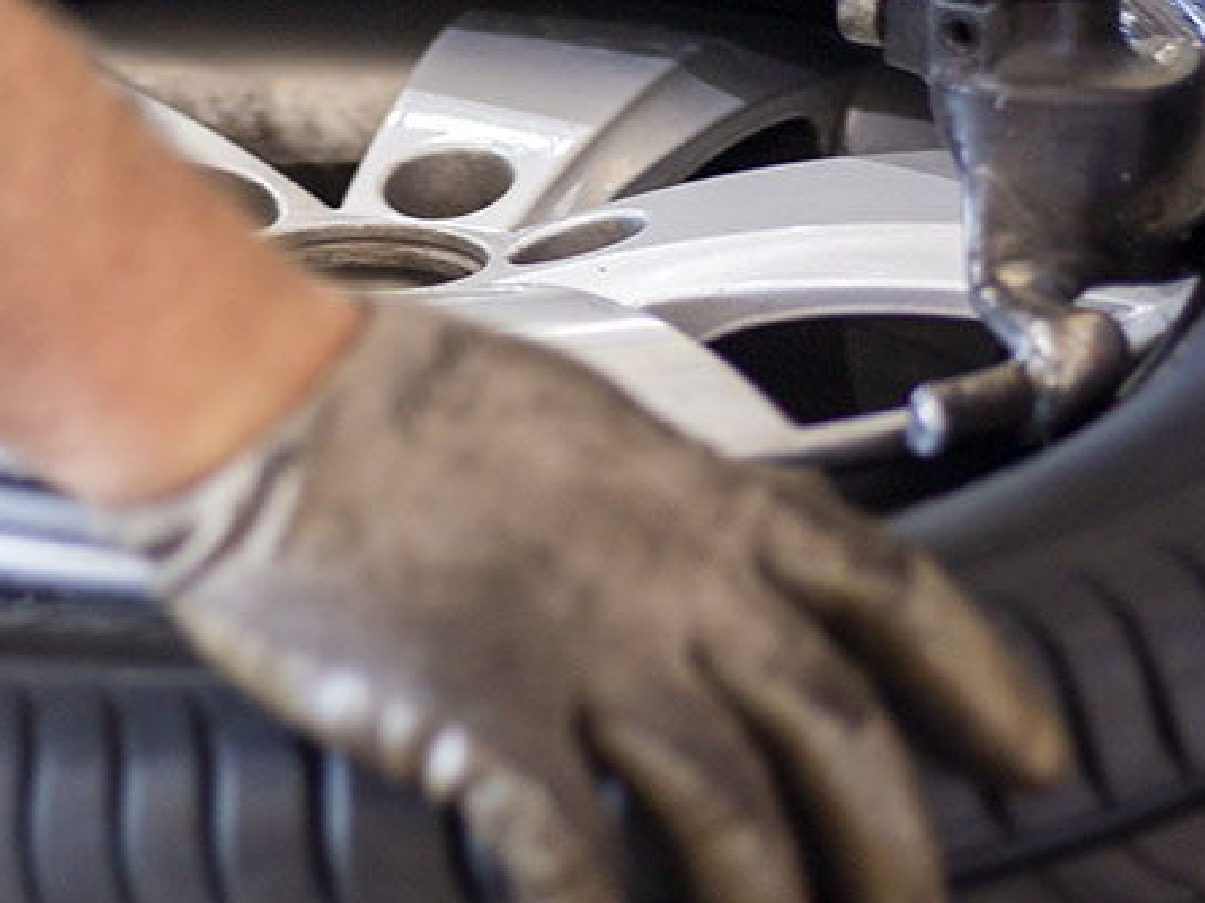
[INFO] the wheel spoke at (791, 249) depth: 112.4 cm
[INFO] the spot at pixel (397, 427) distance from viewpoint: 85.1 cm
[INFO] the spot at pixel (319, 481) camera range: 84.6 cm
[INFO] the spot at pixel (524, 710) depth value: 83.3 cm
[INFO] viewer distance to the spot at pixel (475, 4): 133.0 cm
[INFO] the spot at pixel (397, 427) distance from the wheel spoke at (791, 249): 29.2 cm
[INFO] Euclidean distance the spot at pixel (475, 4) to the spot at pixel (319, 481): 49.7 cm
